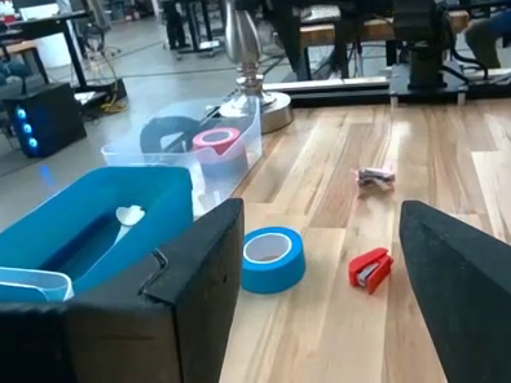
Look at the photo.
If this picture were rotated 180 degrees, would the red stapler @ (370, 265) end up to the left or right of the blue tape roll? left
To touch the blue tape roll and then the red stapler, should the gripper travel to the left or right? right
